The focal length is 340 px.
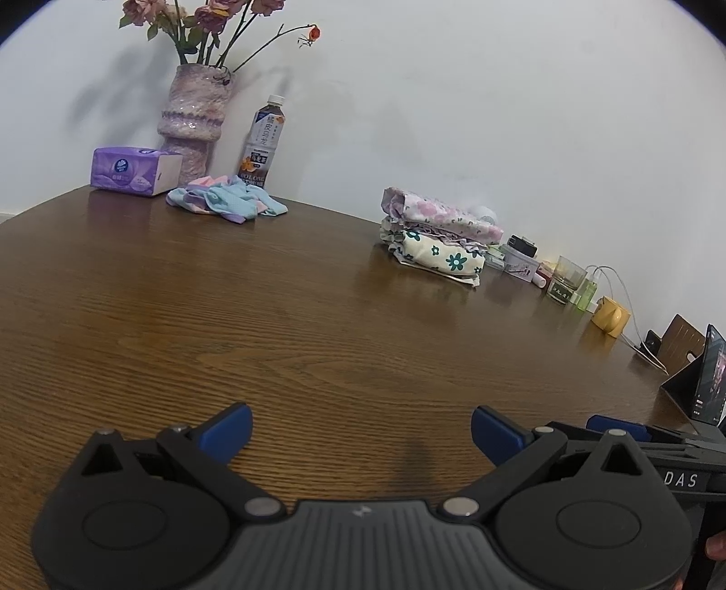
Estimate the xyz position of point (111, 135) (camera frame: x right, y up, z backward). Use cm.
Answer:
(-58.1, 44.8, -51.8)

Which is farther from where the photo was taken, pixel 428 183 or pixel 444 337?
pixel 428 183

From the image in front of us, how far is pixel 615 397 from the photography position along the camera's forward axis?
0.354 meters

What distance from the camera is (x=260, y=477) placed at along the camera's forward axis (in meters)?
0.134

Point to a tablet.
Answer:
[710, 377]

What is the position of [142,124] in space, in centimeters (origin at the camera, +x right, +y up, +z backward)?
(-49.2, 45.6, -53.0)

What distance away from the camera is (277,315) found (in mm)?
257

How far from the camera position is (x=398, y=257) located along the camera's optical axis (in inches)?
20.07

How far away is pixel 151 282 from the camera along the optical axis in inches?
9.19

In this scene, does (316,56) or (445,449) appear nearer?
(445,449)

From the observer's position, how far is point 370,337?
0.903 ft

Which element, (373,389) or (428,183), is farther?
(428,183)

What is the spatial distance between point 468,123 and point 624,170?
60.0cm

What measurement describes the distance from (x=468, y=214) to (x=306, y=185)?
0.374m

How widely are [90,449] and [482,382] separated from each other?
0.272 metres

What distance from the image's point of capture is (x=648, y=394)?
424mm

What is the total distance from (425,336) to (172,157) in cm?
48.0

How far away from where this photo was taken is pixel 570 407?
0.944 ft
